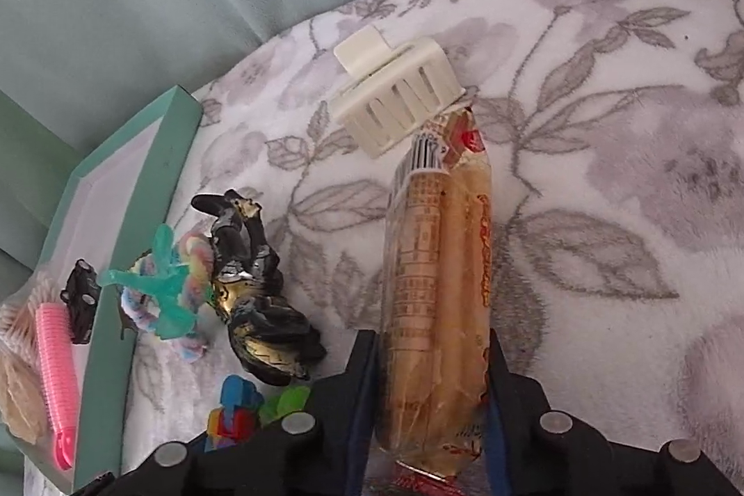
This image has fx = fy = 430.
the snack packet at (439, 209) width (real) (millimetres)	25
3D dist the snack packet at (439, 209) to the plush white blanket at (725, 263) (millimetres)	85
